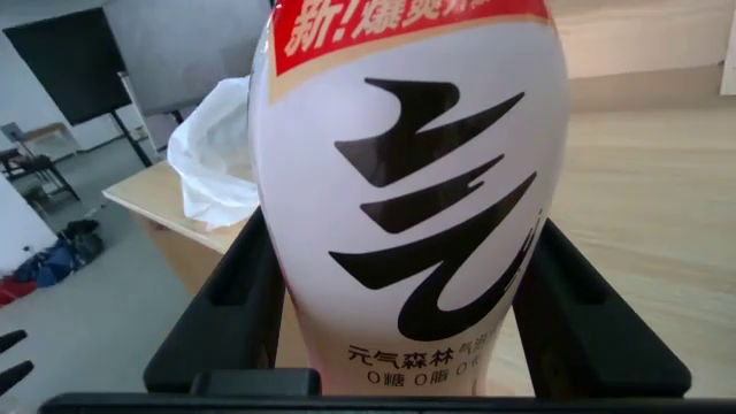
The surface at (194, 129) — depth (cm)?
It's roughly 60.2 cm from the lens.
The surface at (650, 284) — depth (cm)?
It's roughly 23.8 cm from the lens.
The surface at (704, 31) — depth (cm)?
It's roughly 45.6 cm from the lens.
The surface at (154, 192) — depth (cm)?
It's roughly 84.3 cm from the lens.
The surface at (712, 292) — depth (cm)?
It's roughly 22.0 cm from the lens.
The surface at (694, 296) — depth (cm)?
It's roughly 22.2 cm from the lens.
